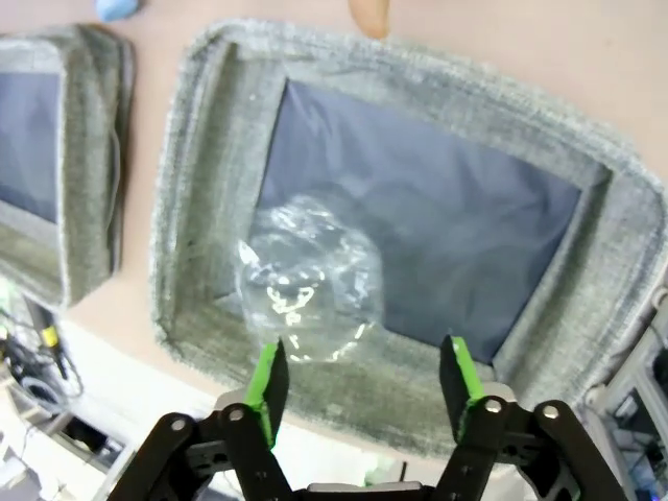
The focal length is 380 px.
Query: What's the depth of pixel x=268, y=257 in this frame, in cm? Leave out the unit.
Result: 28.5
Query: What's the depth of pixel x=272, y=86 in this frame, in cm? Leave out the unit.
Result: 22.6
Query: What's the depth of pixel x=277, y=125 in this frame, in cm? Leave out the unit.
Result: 24.2
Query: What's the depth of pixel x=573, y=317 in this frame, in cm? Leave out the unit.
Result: 20.7
